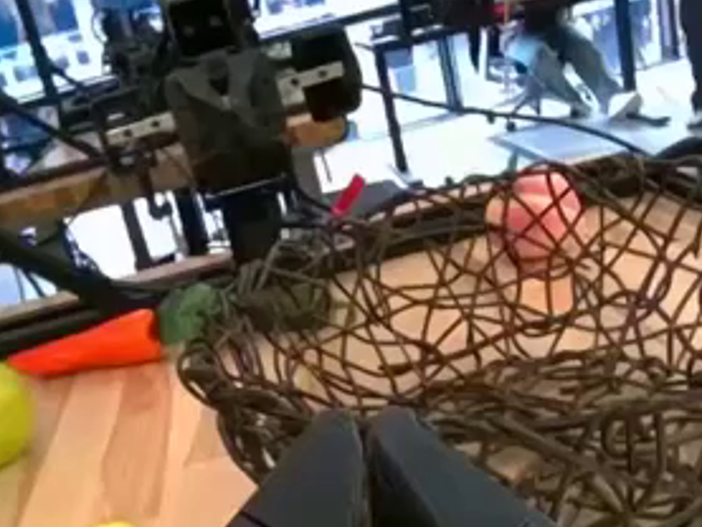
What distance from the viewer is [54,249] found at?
77.4 cm

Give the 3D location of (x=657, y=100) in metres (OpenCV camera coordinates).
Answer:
(1.797, -0.955, 5.084)

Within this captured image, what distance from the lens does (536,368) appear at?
518 millimetres

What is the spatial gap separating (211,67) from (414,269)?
276mm

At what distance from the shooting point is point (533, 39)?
15.923 feet

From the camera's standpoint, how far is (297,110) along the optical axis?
1.917 ft

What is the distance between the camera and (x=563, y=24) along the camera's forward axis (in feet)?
15.994

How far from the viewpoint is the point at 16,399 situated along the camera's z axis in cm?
54.8

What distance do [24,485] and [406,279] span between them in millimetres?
353

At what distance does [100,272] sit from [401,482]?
72.8 cm

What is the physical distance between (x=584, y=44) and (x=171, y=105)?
15.570ft

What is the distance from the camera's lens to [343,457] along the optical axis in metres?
0.089

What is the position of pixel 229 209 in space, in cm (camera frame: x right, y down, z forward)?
(-11.2, -4.9, 75.5)

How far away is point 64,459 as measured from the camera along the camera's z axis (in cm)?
54.1

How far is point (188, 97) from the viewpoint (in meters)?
0.542

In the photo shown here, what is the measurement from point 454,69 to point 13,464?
4.473m

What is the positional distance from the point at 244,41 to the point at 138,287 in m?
0.293

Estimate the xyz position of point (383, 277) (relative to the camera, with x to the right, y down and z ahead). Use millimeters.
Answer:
(27, 13, 736)
